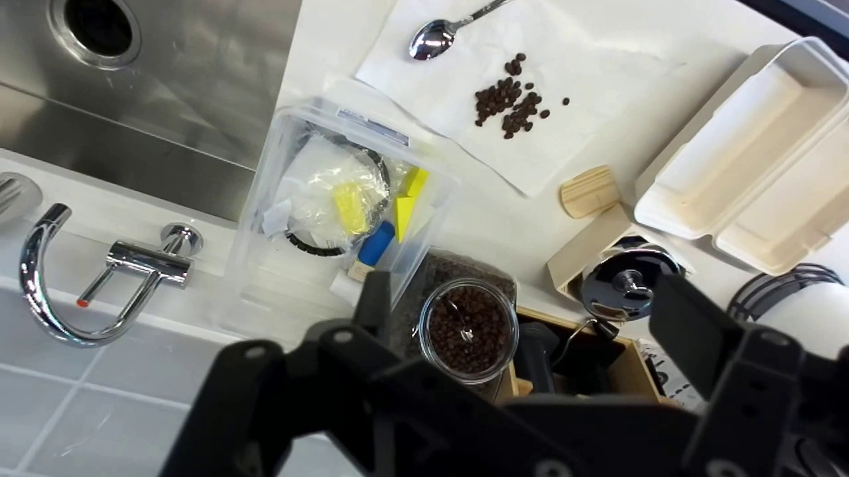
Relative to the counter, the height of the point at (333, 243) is 2.3 cm.
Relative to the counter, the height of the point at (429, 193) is 2.7 cm.
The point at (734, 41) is 0.0 cm above the counter.
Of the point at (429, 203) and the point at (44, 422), the point at (44, 422) is higher.
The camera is 55.2 cm above the counter.
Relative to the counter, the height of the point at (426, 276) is 9.6 cm.
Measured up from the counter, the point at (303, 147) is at 2.6 cm.
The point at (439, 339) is 15.0 cm above the counter.
